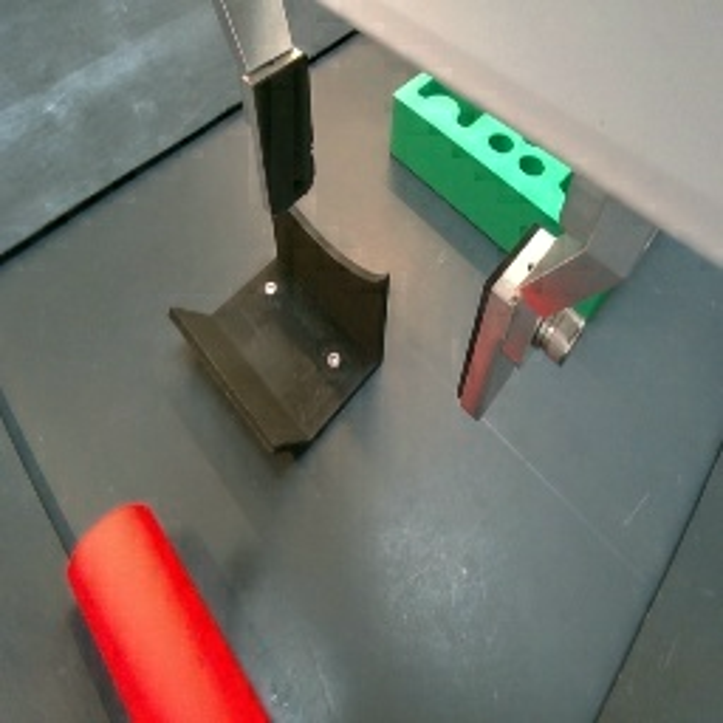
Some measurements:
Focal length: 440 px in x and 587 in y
* **point <218, 179> vs the dark fixture at pixel <283, 354> nearer:** the dark fixture at pixel <283, 354>
* **more remote of point <238, 504> and the green board at pixel <481, 156>:** the green board at pixel <481, 156>
* **closer: point <682, 698> or point <676, 538>:** point <682, 698>
* **direct distance point <676, 538>–point <218, 179>:** 0.438 metres
* **estimated depth of point <117, 134>:** 0.425 metres
